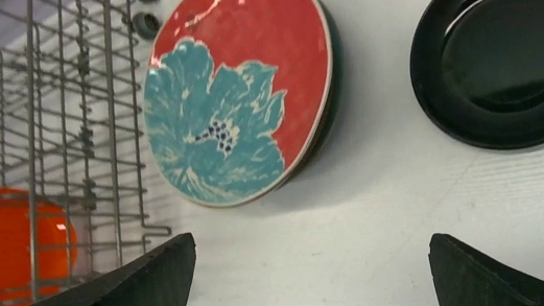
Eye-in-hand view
The gripper backs away from the teal flower @ [211, 120] by moving to the right.
To be in the horizontal centre of the wrist-camera image, the small black plate @ [522, 45] would need to be nudged to the left.
In this shot, the vertical image direction of the teal flower @ [211, 120] with respect to the small black plate @ [522, 45] is down.
